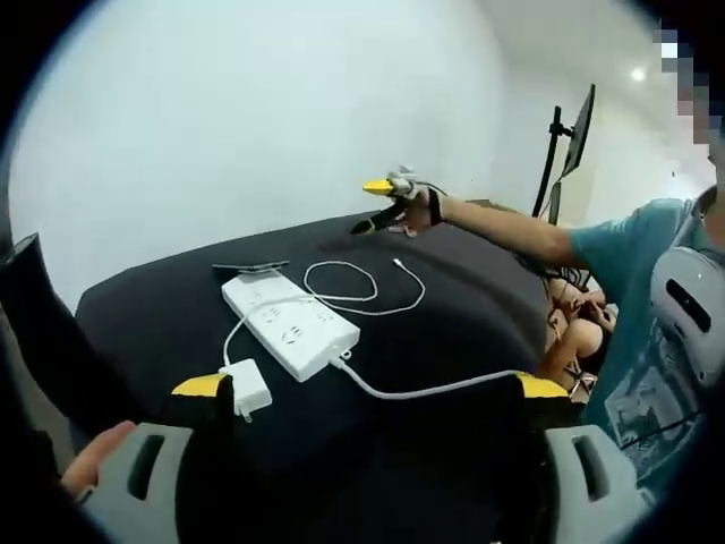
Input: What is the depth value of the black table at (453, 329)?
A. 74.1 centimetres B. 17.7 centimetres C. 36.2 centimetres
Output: C. 36.2 centimetres
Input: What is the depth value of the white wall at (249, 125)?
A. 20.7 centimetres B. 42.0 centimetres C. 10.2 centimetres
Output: B. 42.0 centimetres
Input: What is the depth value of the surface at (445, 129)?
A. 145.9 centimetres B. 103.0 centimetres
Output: B. 103.0 centimetres
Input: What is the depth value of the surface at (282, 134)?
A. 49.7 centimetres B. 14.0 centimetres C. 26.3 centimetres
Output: A. 49.7 centimetres
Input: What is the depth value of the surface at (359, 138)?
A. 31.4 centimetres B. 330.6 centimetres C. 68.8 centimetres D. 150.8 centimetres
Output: C. 68.8 centimetres
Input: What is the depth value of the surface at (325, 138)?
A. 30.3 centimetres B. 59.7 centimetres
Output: B. 59.7 centimetres
